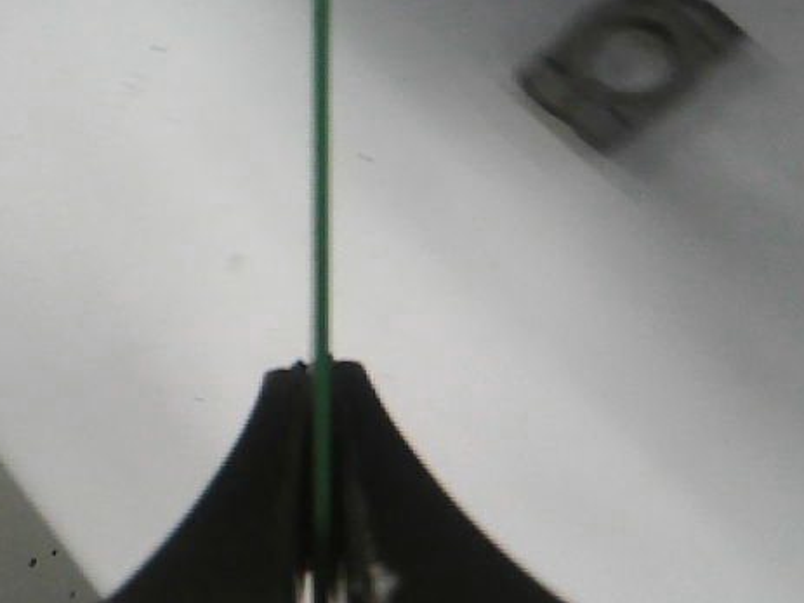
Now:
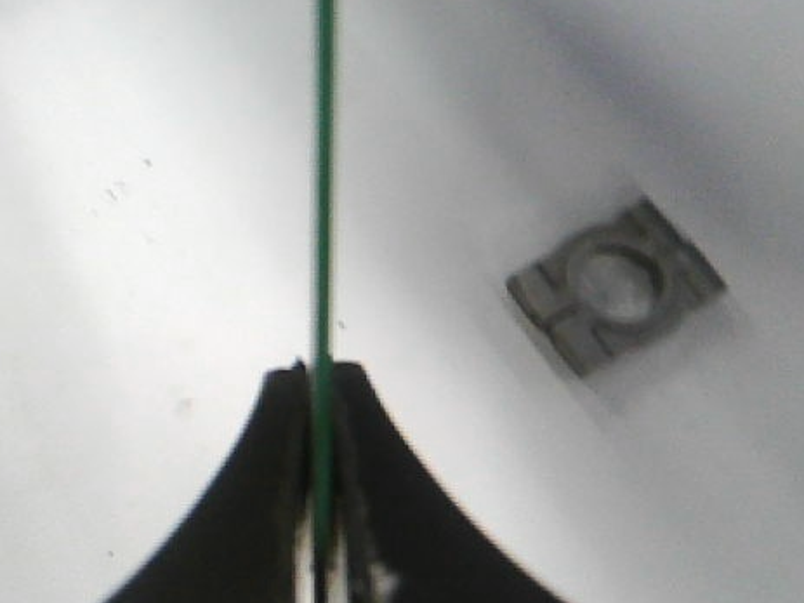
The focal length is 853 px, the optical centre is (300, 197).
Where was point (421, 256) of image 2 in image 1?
[431, 75]
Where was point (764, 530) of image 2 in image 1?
out of view
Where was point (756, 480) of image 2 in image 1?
[799, 216]
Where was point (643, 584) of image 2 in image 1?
[695, 336]
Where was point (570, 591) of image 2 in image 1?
[624, 355]
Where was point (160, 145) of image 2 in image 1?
[166, 29]
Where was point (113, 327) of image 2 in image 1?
[160, 207]
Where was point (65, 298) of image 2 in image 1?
[112, 190]
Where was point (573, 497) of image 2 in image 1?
[615, 270]
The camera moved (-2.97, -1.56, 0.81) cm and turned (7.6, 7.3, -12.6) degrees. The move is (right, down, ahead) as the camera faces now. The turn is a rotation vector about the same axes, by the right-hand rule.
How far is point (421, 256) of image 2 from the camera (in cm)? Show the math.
In image 1: (431, 75)
Lens distortion: small
Corrected for the turn = (431, 75) rotated by (-7.6, -7.3, 12.6) degrees = (332, 208)
Disparity in x = 332 - 421 = -89 px
Pixels from centre = 332 - 300 = 32 px
Depth = (focal length × move right - pixels from centre × move ahead) / disparity = (853 × (-2.97) - 32 × 0.81) / (-89) = (-2533.41 - 25.92) / (-89) = -2559.33 / (-89) = 28.8 cm
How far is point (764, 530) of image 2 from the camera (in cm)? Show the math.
In image 1: out of view, so can't triangulate
Depth by eye ≈ 24.6 cm
